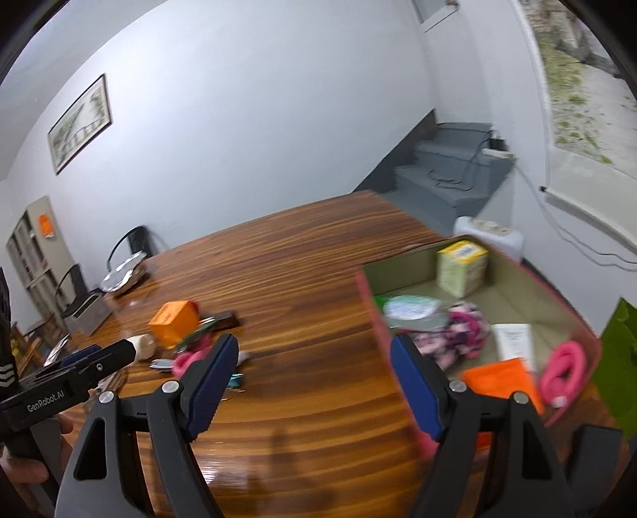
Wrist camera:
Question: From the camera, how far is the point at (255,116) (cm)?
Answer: 154.1 cm

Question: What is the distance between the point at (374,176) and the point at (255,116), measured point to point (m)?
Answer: 1.047 m

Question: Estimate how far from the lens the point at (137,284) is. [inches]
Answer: 23.7 in

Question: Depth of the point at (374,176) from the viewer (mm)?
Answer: 1822 mm

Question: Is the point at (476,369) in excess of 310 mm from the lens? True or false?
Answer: false

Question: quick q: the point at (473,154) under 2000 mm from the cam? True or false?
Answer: true

